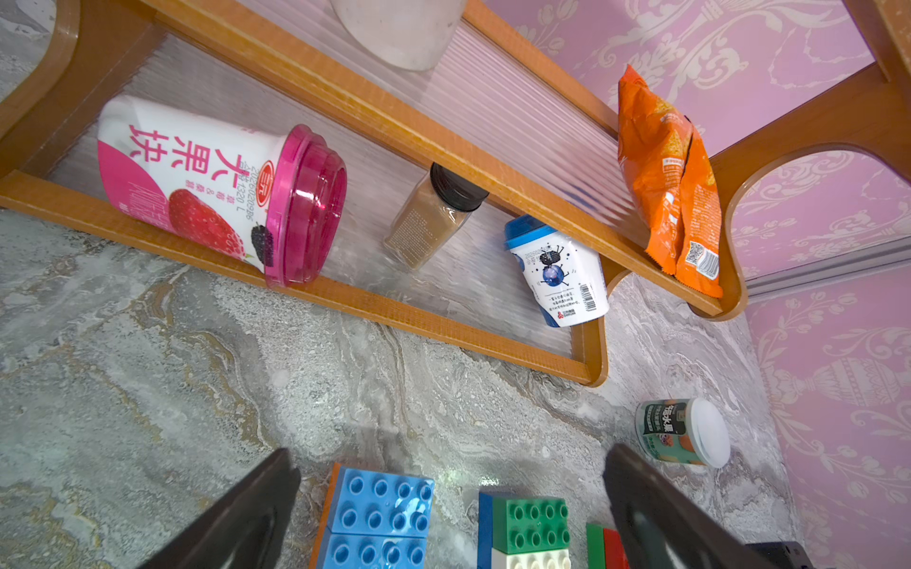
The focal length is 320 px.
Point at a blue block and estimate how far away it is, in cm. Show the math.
Location: (381, 504)
Opposite edges: (332, 499), (430, 513)
Span in pixels = √((430 - 332)² + (513 - 499)²) = 99 px
Real span ≈ 6.5 cm
Distance from the camera = focal length · real span / span in pixels = 320 · 6.5 / 99 = 21.0 cm
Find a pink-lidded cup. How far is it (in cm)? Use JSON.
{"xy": [238, 188], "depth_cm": 17.3}
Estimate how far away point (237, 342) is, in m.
0.225
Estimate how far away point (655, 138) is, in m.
0.228
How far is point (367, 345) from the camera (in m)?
0.270
